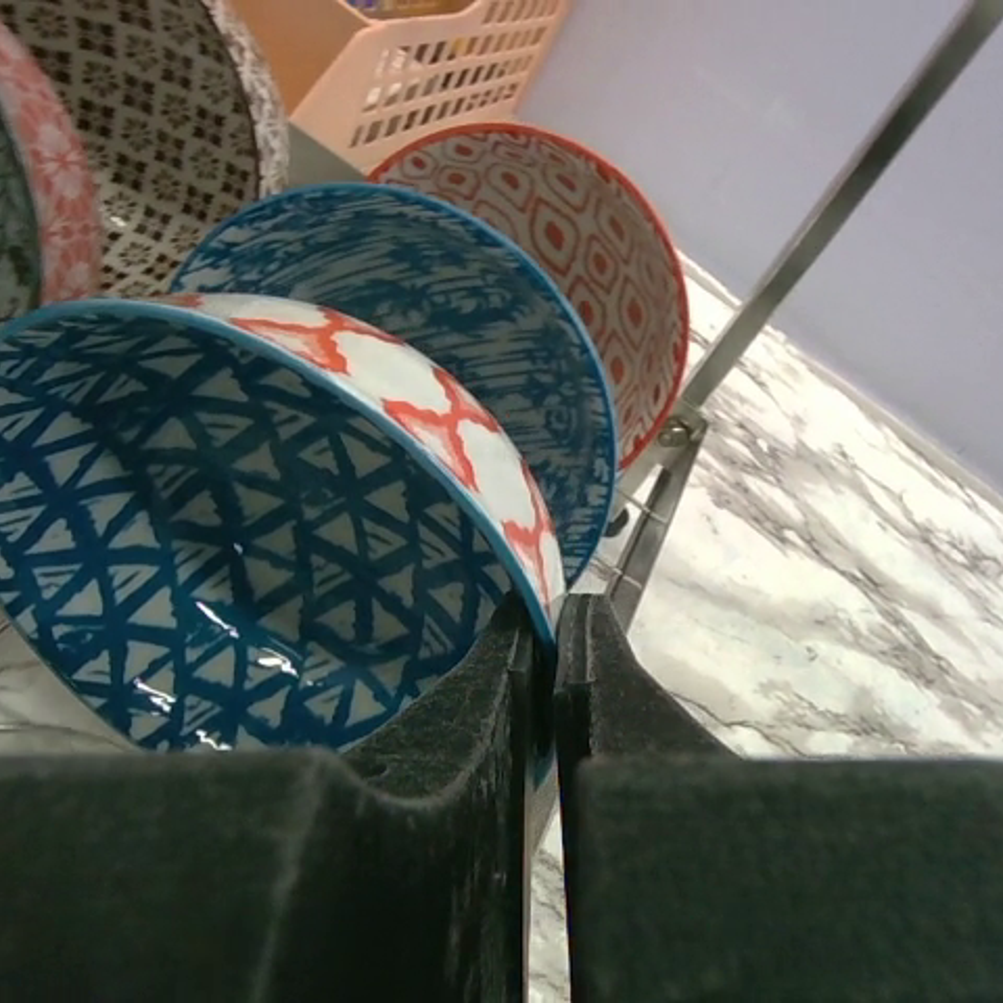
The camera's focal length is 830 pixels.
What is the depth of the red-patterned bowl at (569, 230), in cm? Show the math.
True size: about 9.9 cm
Opposite edges: (452, 125), (680, 384)
Size in the image = sqrt((680 - 452)^2 + (384 - 125)^2) = 345 px
Depth = focal length * true size / size in the image = 830 * 9.9 / 345 = 23.8 cm
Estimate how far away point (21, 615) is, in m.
0.159
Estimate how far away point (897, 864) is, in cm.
3.2
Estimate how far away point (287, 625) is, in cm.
18.4
